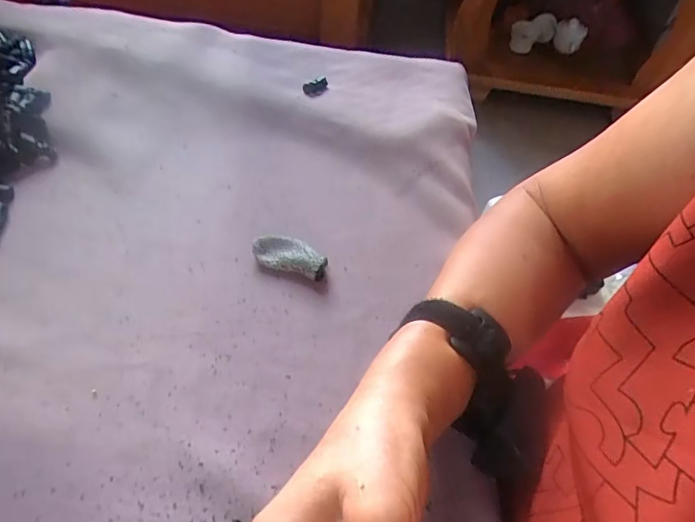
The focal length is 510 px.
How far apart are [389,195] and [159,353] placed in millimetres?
226

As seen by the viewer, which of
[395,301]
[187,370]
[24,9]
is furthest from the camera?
[24,9]

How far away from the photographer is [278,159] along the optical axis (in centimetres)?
45.8

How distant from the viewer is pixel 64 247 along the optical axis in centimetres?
38.3

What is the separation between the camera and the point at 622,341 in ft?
0.685

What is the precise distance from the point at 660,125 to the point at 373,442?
0.689 feet

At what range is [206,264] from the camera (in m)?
0.381

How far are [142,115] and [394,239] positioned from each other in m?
0.266

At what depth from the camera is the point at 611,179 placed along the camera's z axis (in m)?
0.285

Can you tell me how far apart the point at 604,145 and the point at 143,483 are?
329 mm

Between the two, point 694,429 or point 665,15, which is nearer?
point 694,429

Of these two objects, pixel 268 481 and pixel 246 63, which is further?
pixel 246 63

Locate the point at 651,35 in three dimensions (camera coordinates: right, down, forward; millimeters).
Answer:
(900, -668, 1513)

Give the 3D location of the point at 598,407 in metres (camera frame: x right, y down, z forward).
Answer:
(0.104, 0.060, 0.211)

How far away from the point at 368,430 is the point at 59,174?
0.357 m

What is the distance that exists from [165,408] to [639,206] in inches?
11.65

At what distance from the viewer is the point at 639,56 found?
153.0 cm

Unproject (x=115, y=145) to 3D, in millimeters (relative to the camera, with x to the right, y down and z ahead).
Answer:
(-204, -102, 450)

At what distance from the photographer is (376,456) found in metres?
0.211

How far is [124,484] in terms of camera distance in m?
0.283

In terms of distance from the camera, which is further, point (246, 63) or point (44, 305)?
point (246, 63)

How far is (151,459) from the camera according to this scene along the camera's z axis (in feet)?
0.960

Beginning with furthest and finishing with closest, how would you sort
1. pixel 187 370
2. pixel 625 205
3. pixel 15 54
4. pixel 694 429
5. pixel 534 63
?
pixel 534 63, pixel 15 54, pixel 187 370, pixel 625 205, pixel 694 429
